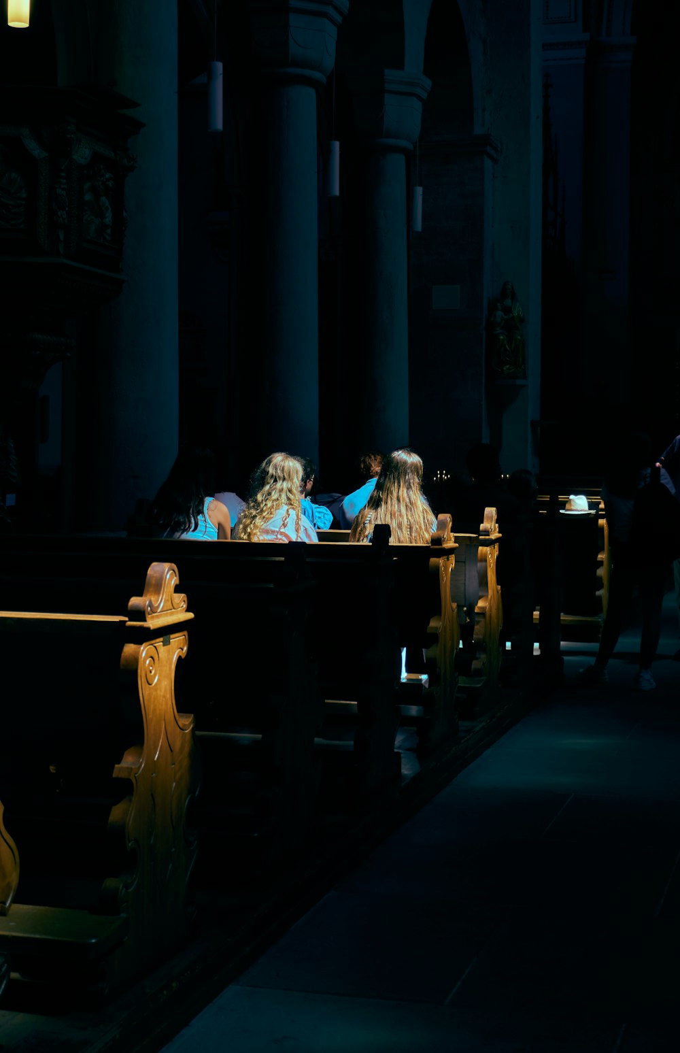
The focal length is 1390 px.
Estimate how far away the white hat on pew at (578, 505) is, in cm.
1111.7
